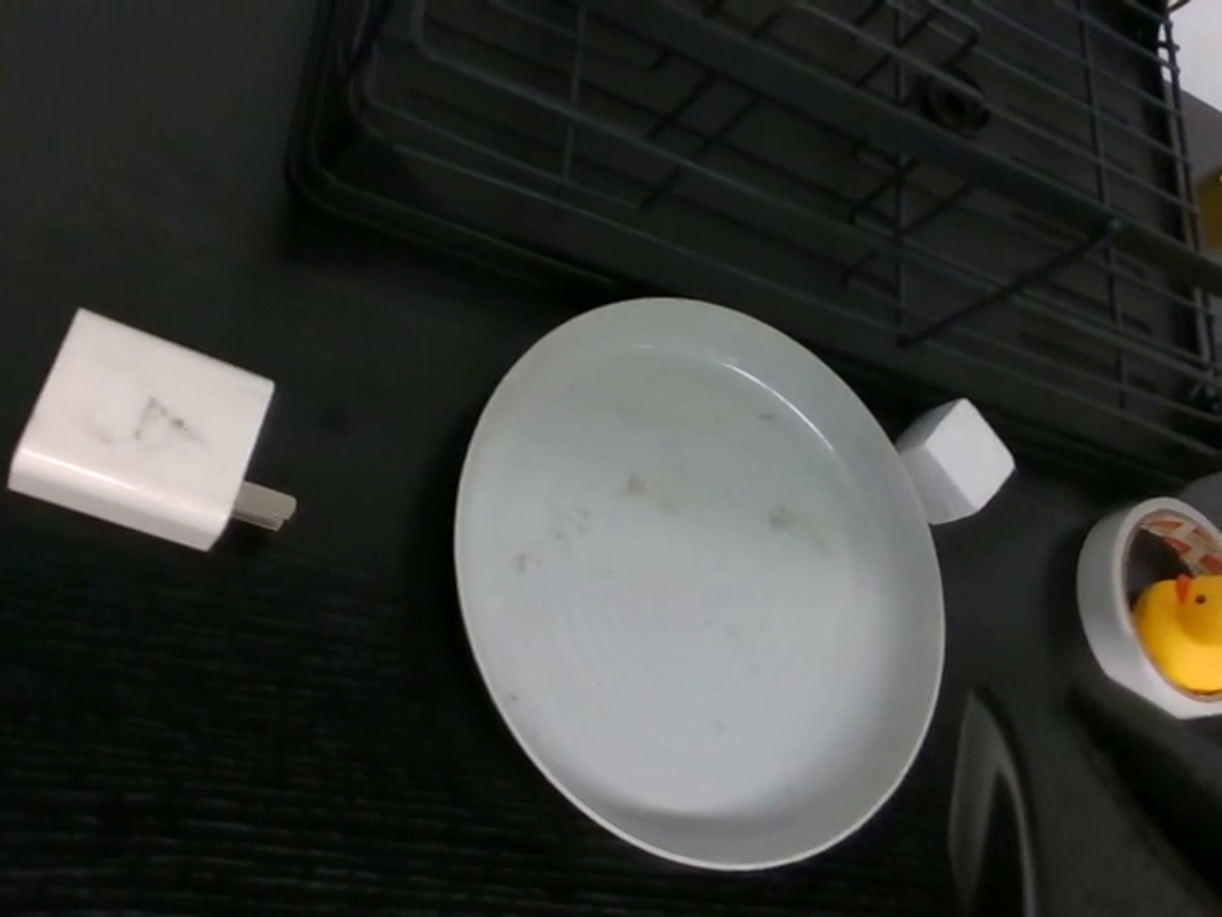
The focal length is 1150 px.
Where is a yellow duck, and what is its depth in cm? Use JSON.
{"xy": [1165, 612], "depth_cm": 48.9}
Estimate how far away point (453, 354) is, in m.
0.405
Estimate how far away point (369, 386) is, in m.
0.385
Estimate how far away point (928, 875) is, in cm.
41.9
